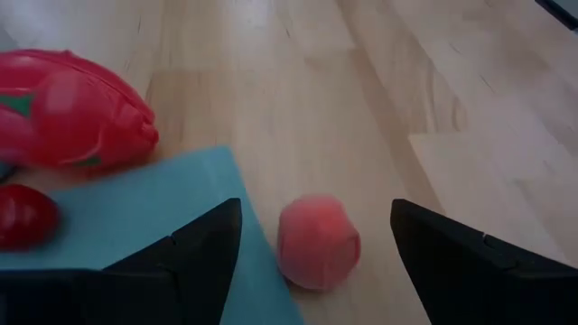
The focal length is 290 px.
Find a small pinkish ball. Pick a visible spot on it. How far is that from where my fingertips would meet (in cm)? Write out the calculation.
Where the fingertips would meet: pixel (318, 216), depth ≈ 11.0 cm
Small pinkish ball: pixel (318, 243), depth ≈ 9.8 cm
Forward = object depth - fingertip depth = 9.8 - 11.0 = -1.2 cm
Right of the fingertips ≈ -0.1 cm
Down from the fingertips ≈ 0.7 cm
Total distance = √(forward² + right² + down²) = √((-1.2)² + (-0.1)² + 0.7²) = 1.4 cm
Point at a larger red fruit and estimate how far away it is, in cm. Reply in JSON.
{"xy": [67, 122], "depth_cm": 10.3}
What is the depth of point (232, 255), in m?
0.095
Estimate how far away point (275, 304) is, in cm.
10.6
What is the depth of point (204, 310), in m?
0.074
